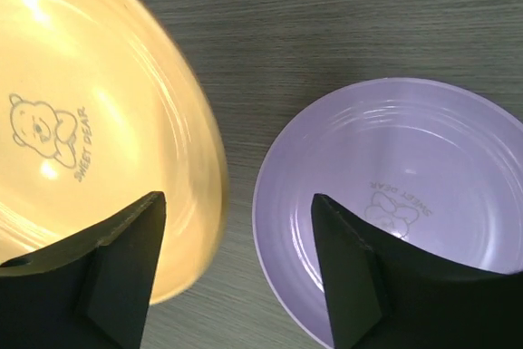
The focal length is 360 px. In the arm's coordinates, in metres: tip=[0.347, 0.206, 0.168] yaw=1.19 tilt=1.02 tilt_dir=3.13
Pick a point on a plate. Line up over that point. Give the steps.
Plate: pixel (421, 158)
Spot straight below the gripper: (236, 201)
Gap right in the image ≈ 0.061 m
Gap up in the image ≈ 0.022 m
Image right, in the arm's axes = (cos(yaw), sin(yaw)) = (cos(1.19), sin(1.19)) = (0.372, 0.928)
Image up, in the arm's axes = (-sin(yaw), cos(yaw)) = (-0.928, 0.372)
Move = gap right × image right + gap up × image up = 0.061 × (0.372, 0.928) + 0.022 × (-0.928, 0.372) = (0.002, 0.065) m
New position = tip + move = (0.347, 0.206) + (0.002, 0.065) = (0.349, 0.271) m
Distance to move = √(0.002² + 0.065²) = 0.065 m
Already lined up (within 0.02 m)? 0.065 ≥ 0.02, so no
